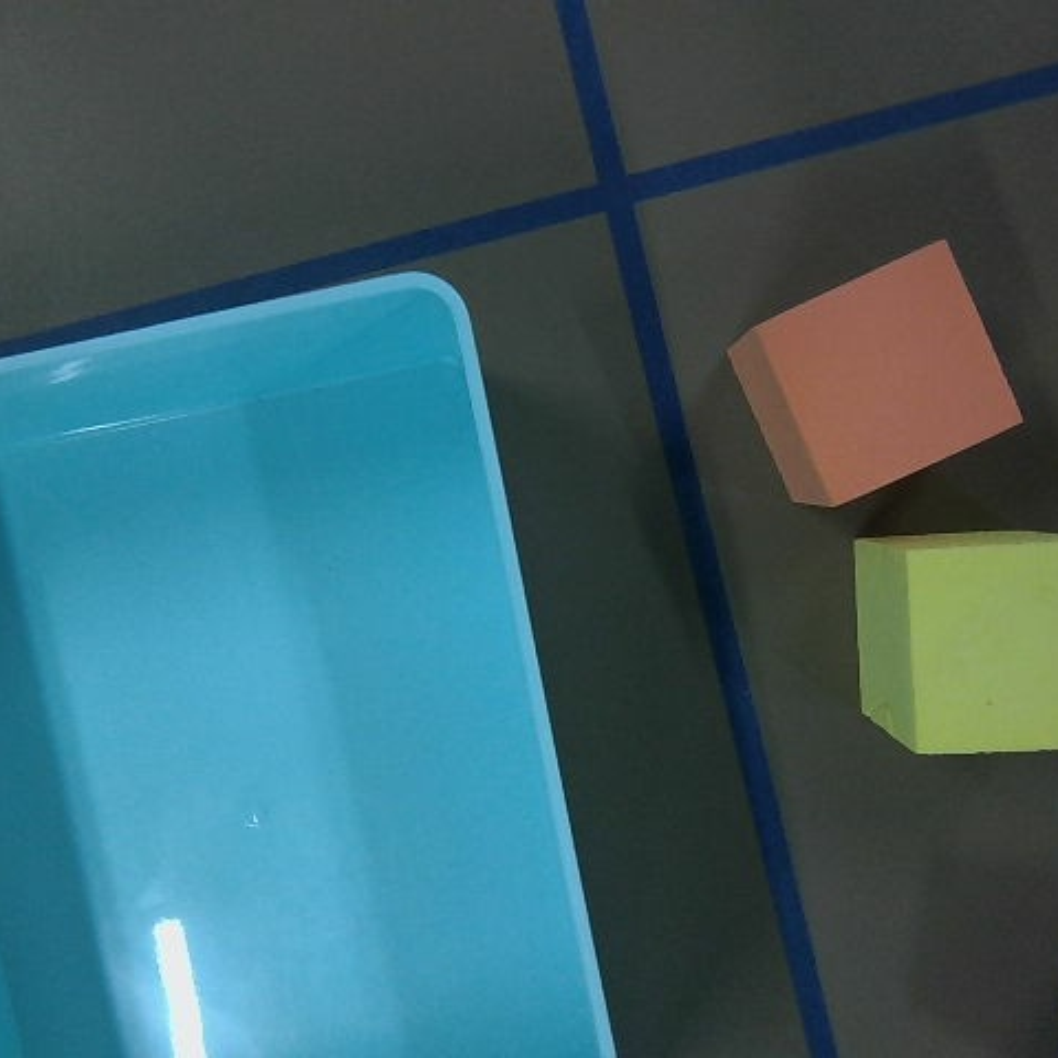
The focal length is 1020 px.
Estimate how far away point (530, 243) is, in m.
0.37
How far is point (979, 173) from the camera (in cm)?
35.7
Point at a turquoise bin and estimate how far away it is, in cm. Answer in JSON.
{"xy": [186, 761], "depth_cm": 37.9}
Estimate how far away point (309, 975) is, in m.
0.38
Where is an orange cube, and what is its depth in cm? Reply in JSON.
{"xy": [871, 380], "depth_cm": 30.9}
